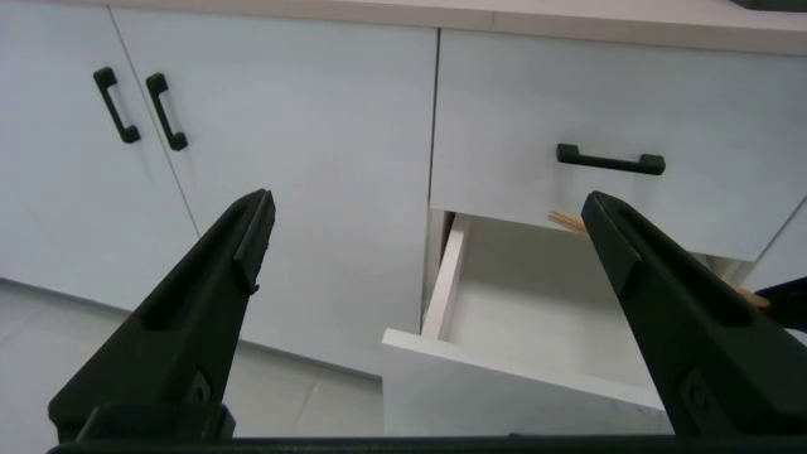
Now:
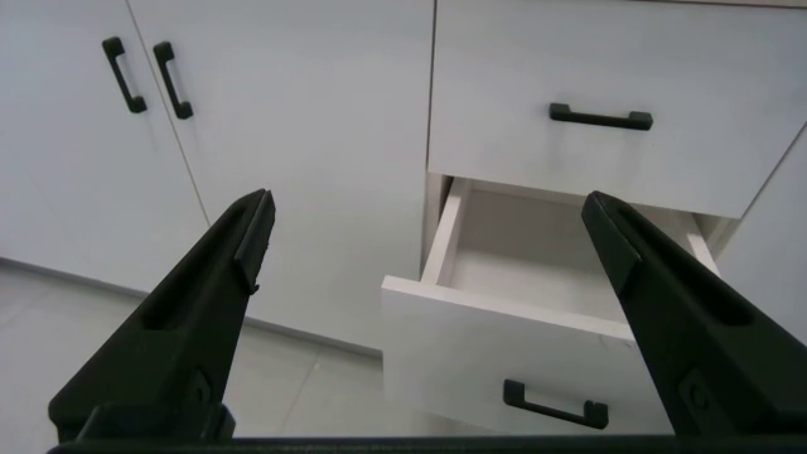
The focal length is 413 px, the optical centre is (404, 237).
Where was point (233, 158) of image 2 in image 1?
[230, 188]
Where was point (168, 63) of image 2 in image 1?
[161, 95]
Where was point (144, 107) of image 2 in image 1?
[137, 137]
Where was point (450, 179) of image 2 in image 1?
[452, 215]
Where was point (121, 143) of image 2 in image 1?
[115, 170]
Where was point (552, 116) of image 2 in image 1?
[561, 158]
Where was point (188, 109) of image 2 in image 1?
[182, 140]
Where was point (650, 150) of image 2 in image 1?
[662, 195]
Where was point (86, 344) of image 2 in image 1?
[82, 366]
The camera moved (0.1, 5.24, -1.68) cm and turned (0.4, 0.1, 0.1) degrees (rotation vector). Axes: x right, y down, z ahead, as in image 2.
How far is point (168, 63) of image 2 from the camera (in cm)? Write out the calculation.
Match in image 1: (161, 95)
Lens distortion: small
Without the rotation = (161, 95) rotated by (-0.4, -0.1, -0.1) degrees = (160, 98)
Disparity in y = 98 − 63 = 35 px
Pixels from centre = 98 − 237 = -139 px
Depth = (focal length × move down − pixels from centre × move ahead) ÷ disparity = (413 × 5.24 − (-139) × (-1.68)) ÷ 35 = (2164.12 − 233.52) ÷ 35 = 1930.6 ÷ 35 = 55.2 cm
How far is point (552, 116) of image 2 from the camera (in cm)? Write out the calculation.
Match in image 1: (561, 158)
Lens distortion: small
Without the rotation = (561, 158) rotated by (-0.4, -0.1, -0.1) degrees = (560, 161)
Disparity in y = 161 − 116 = 45 px
Pixels from centre = 161 − 237 = -76 px
Depth = (focal length × move down − pixels from centre × move ahead) ÷ disparity = (413 × 5.24 − (-76) × (-1.68)) ÷ 45 = (2164.12 − 127.68) ÷ 45 = 2036.44 ÷ 45 = 45.3 cm
